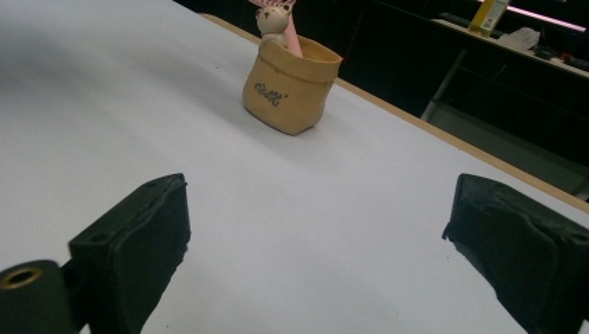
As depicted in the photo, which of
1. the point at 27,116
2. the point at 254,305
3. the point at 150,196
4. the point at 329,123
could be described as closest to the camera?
the point at 150,196

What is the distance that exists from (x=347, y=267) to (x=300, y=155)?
0.388ft

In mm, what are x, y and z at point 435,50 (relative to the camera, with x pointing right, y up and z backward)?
(701, 573, -1486)

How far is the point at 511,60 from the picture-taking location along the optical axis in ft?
3.03

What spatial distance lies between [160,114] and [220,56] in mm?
194

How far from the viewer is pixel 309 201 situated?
0.23 metres

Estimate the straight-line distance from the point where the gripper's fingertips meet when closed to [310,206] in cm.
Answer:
11.4

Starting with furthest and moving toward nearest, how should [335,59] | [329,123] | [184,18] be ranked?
[184,18] > [329,123] > [335,59]

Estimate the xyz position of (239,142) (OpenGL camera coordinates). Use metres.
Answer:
(-0.048, 0.021, -0.266)

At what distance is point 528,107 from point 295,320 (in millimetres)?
1705

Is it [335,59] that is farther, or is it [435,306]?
[335,59]

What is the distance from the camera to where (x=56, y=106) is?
23.9 centimetres

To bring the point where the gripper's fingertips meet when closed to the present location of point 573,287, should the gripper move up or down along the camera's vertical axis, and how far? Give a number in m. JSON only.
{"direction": "down", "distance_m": 0.017}

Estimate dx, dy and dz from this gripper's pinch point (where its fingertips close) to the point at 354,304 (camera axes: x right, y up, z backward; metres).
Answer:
(0.025, -0.070, -0.056)

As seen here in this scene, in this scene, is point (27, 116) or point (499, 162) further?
point (499, 162)

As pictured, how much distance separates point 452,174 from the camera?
327 millimetres

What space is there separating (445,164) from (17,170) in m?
0.37

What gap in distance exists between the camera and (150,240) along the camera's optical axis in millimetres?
70

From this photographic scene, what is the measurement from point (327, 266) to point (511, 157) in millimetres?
1688

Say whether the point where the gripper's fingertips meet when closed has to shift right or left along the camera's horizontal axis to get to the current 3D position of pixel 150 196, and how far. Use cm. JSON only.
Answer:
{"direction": "left", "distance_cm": 4.5}

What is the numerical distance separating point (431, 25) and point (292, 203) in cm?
104.2

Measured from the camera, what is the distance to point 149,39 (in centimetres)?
40.5

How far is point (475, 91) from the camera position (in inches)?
58.60

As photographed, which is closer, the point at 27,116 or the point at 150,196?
the point at 150,196

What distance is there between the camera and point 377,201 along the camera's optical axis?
25.1cm

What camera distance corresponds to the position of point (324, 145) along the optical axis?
303 millimetres

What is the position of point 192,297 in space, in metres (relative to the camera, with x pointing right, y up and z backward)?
(-0.050, -0.064, -0.148)
